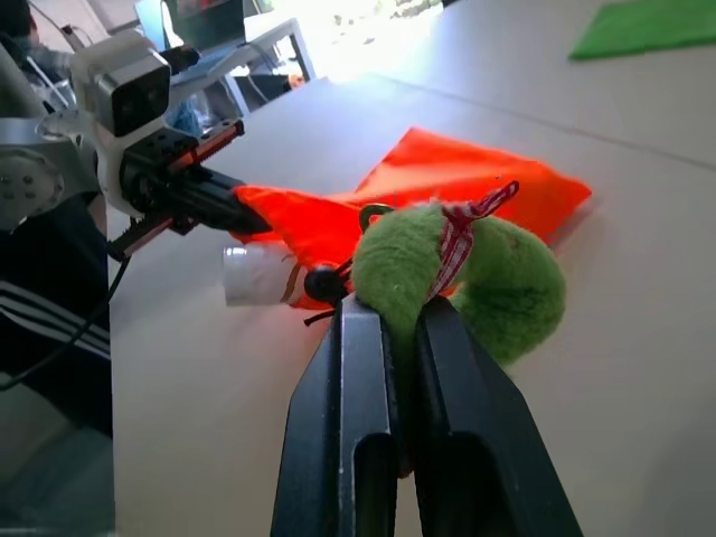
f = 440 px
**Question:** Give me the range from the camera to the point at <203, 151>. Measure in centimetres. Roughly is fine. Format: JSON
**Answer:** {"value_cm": 28}

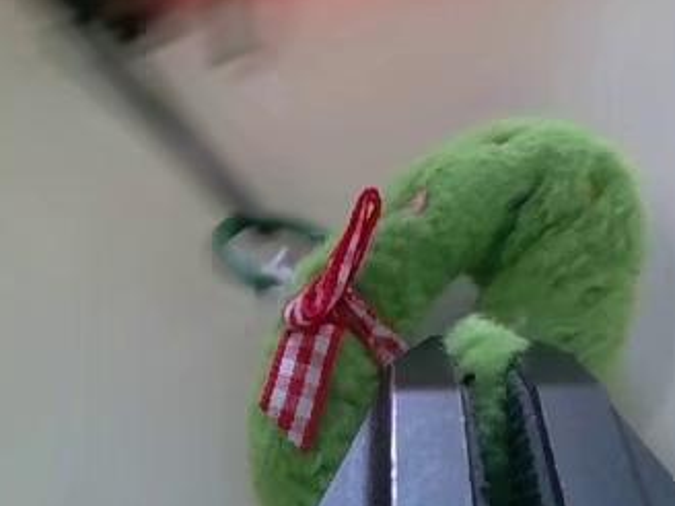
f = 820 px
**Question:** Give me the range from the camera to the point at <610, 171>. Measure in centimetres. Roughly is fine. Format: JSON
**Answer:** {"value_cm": 11}

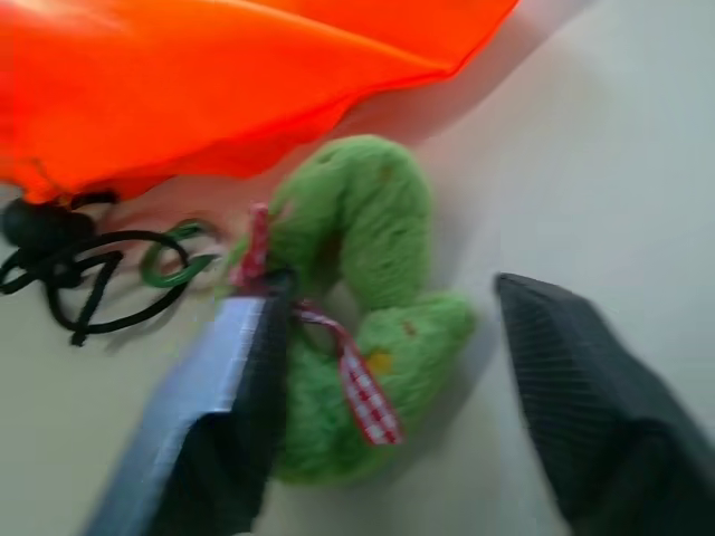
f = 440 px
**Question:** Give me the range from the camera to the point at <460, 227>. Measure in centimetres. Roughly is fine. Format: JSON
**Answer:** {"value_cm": 12}

